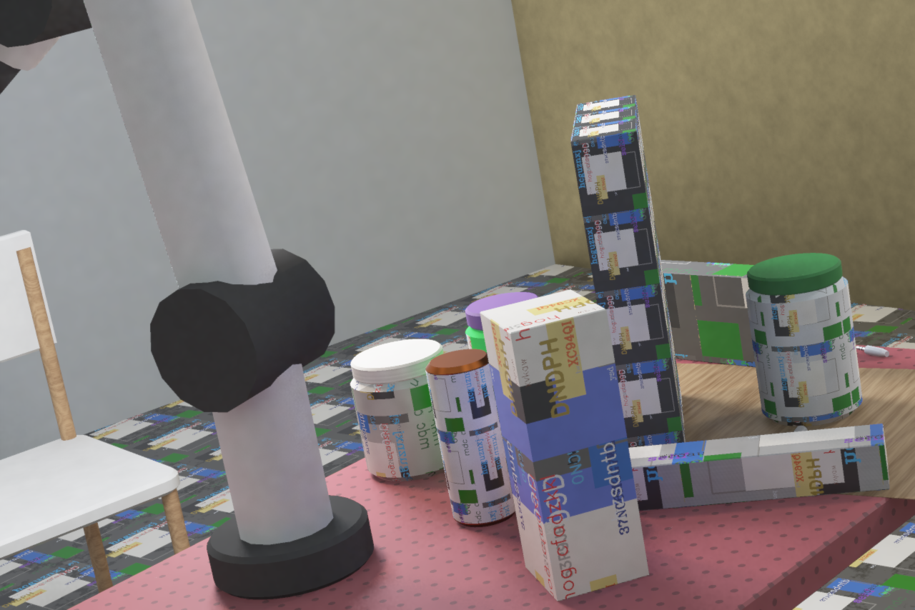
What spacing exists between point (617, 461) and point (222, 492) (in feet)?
10.131

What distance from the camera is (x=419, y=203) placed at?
5.498 metres

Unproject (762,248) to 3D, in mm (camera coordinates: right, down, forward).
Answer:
(861, -159, 5051)

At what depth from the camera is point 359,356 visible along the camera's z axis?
5.140 ft

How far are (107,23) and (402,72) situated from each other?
4.162 metres

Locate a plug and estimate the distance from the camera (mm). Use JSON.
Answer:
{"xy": [873, 351], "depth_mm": 1644}

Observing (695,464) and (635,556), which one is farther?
(695,464)

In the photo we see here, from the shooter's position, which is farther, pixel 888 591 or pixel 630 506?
pixel 888 591

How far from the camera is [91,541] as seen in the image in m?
3.306

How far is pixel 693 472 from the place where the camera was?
136.7cm

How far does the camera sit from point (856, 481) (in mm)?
1343

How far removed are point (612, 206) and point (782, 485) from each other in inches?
9.98

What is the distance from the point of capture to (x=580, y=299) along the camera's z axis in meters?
1.254

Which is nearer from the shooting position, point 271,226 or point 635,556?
point 635,556

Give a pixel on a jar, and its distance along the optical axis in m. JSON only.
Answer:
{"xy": [803, 339], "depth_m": 1.475}

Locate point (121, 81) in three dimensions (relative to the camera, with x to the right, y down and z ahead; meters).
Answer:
(-0.243, -0.161, 1.291)

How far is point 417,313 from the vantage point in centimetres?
553.5

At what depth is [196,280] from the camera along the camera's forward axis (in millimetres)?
1314

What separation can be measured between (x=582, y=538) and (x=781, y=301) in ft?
1.090
